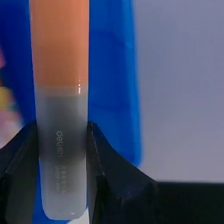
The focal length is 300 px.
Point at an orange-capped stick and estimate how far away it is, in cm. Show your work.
Position in the image: (59, 101)
Endpoints: (35, 100), (87, 100)
Size in the image = 87 - 35 = 52 px
Real size ≈ 2.3 cm
Distance from the camera = focal length · real size / size in the image = 300 · 2.3 / 52 = 13.3 cm
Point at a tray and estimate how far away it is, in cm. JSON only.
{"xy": [122, 55], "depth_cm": 27.1}
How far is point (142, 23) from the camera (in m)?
0.338
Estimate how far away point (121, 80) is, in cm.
28.1
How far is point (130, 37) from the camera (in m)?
0.265
